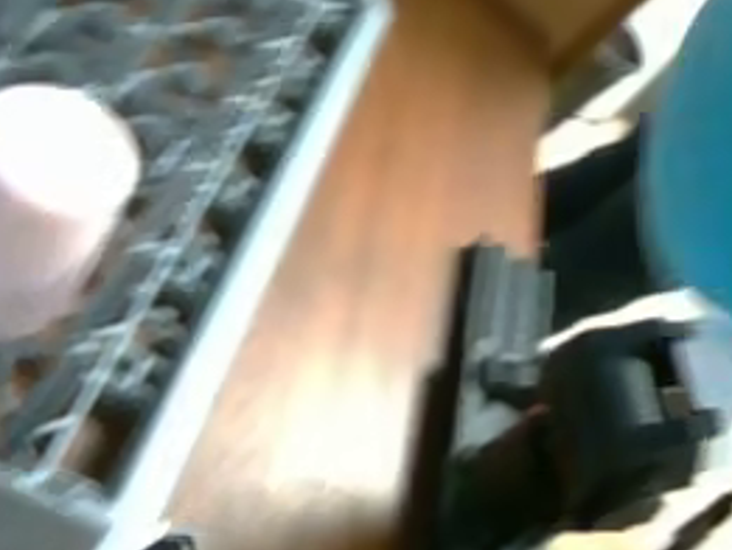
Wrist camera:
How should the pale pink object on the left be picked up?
Grip it gently around its sides and lift it straight up so it doesn't catch on what is beneath it.

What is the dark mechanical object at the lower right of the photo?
A robot gripper

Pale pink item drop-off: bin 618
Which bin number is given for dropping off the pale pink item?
The pale pink item goes to bin 618.

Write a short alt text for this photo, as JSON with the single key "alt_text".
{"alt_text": "Blurry view of a pale pink cylindrical object on a grey rack beside a brown wooden surface, with a dark gripper at the right"}

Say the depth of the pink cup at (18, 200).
346 mm.

